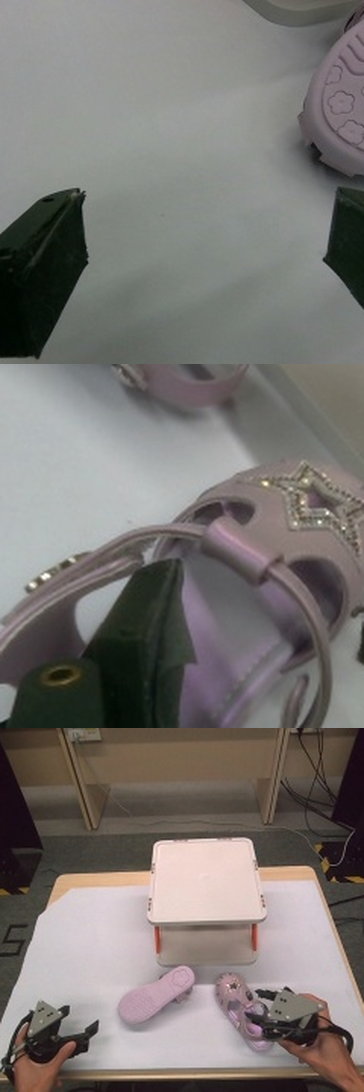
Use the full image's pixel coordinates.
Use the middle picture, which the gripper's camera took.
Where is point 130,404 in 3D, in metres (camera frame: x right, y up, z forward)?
(-0.024, 0.069, 0.229)

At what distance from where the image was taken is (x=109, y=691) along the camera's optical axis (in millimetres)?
71

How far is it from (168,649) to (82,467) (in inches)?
5.22

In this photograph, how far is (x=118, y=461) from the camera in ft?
0.67

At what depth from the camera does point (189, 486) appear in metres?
0.20

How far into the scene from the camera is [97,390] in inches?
9.02

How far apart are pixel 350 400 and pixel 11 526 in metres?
0.20

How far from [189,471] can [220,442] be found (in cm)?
2.9

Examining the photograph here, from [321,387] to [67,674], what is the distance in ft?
0.81

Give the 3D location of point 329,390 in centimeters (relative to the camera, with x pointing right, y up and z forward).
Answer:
(8.9, 9.4, 26.8)

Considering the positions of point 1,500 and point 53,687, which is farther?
point 1,500

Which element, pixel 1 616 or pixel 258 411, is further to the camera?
pixel 258 411

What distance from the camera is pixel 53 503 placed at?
184 mm

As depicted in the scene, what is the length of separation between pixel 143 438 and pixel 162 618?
5.89 inches

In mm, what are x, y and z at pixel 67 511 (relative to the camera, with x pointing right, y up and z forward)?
(-43, 13, 183)

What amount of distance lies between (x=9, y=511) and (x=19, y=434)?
0.04 m

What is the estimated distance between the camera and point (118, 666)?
7.0 cm

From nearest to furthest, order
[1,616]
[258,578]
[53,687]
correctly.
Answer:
[53,687] < [258,578] < [1,616]

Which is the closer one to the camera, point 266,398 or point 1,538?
point 1,538

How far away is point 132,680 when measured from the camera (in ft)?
0.23

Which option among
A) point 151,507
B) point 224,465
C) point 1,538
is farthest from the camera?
point 224,465

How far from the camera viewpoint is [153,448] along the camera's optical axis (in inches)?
8.41

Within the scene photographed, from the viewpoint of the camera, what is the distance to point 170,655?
3.21 inches
